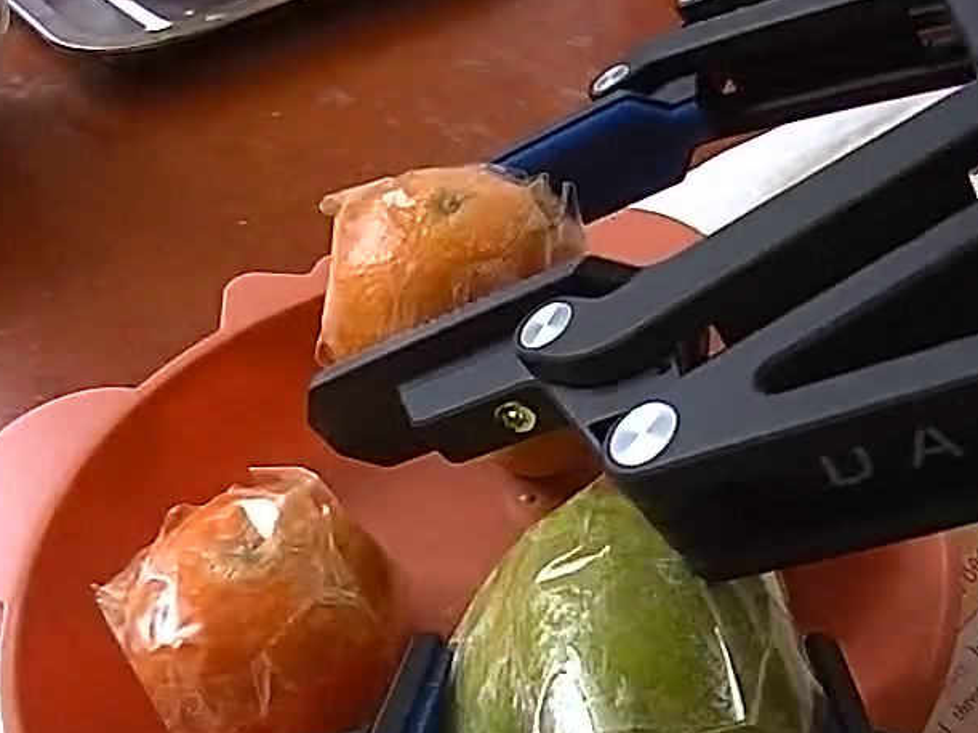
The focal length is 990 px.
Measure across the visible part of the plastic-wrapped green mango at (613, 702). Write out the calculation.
Real span ≈ 3.8 cm
Opposite edges: (451, 690), (814, 717)
Span in pixels = √((814 - 451)² + (717 - 690)²) = 364 px
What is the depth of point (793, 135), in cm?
27.7
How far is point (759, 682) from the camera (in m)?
0.094
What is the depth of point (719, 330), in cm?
10.4
